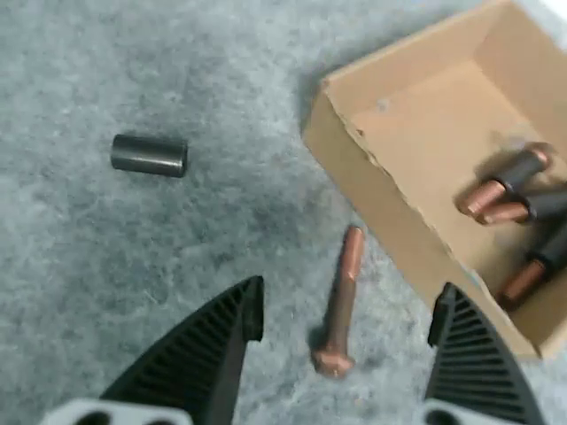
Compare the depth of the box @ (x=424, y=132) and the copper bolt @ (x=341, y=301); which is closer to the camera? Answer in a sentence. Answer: For the box @ (x=424, y=132) versus the copper bolt @ (x=341, y=301), closer to the camera is the copper bolt.
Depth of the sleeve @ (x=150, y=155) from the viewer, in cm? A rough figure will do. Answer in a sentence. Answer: The camera is separated from the sleeve @ (x=150, y=155) by 20 cm.
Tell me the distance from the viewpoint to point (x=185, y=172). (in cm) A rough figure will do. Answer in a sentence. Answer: Point (x=185, y=172) sits 22 cm from the camera.
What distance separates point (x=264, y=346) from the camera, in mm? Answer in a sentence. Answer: Measured from the camera, point (x=264, y=346) is 193 mm away.
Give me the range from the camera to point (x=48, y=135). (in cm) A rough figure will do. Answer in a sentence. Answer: Along the camera's viewing axis, point (x=48, y=135) is 20 cm out.
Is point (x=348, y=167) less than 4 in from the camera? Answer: No.
